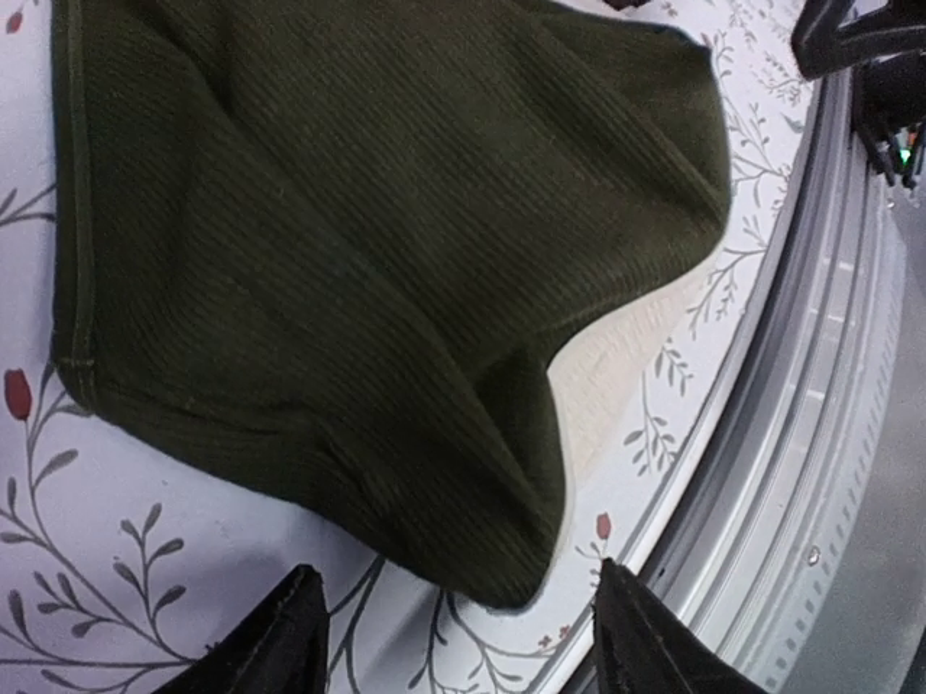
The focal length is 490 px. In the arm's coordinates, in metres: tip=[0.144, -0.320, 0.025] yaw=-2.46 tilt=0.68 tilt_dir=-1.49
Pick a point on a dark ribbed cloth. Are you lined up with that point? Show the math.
Dark ribbed cloth: at (345, 220)
Spot straight below the gripper: (460, 590)
Offset right in the picture ≈ -0.024 m
Offset up in the picture ≈ 0.076 m
Picture right, in the arm's axes = (cos(yaw), sin(yaw)) = (cos(-2.46), sin(-2.46)) = (-0.777, -0.630)
Picture up, in the arm's axes = (-sin(yaw), cos(yaw)) = (0.630, -0.777)
Move = offset right × picture right + offset up × picture up = -0.024 × (-0.777, -0.630) + 0.076 × (0.630, -0.777) = (0.067, -0.044) m
Goal = tip + move = (0.144, -0.320) + (0.067, -0.044) = (0.211, -0.364) m
Length of the move = √(0.067² + (-0.044)²) = 0.080 m
Lined up (within 0.02 m)? 0.080 ≥ 0.02, so no
